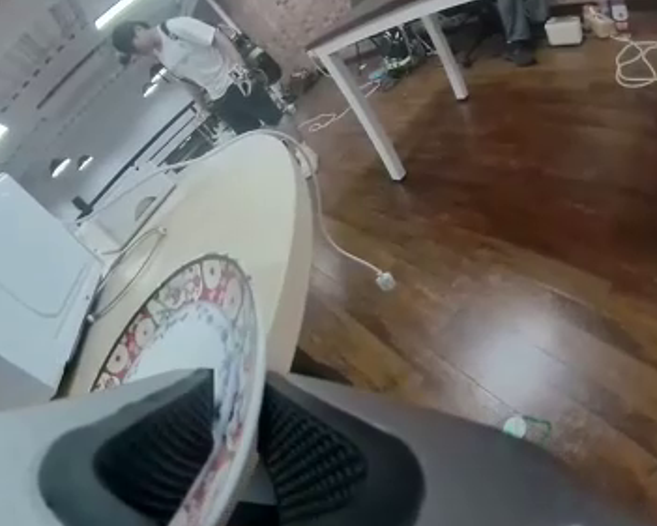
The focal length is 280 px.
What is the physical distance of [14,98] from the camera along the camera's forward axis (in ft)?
6.250

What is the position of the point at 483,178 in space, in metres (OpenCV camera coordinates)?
(0.627, -0.313, 1.102)

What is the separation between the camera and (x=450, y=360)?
0.788 meters

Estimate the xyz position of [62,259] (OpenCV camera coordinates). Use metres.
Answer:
(-0.350, 0.003, 0.270)

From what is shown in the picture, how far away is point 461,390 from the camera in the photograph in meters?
0.722

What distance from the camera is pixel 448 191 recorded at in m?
1.165

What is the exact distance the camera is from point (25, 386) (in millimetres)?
148

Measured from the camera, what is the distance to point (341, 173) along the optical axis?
1.700 metres

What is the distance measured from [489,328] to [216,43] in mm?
1818

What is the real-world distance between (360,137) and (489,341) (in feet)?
4.971

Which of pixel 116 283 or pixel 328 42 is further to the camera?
pixel 328 42

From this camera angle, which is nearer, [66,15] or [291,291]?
[291,291]

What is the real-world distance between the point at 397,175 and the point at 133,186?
116.7cm

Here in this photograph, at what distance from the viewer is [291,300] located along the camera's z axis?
0.153 meters

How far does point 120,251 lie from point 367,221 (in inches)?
42.23

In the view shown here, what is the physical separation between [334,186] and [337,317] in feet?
2.837

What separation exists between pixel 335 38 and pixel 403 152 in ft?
2.587

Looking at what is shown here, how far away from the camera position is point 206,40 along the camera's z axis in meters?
1.194

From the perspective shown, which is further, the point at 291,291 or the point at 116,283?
the point at 116,283

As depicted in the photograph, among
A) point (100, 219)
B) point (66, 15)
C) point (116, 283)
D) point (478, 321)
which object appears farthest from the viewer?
point (66, 15)

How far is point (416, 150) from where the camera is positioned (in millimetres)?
1438

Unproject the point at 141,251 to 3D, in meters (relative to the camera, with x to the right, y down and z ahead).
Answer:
(-0.267, -0.013, 0.348)

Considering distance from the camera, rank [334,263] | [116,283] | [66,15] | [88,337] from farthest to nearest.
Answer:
[66,15] > [334,263] > [116,283] > [88,337]
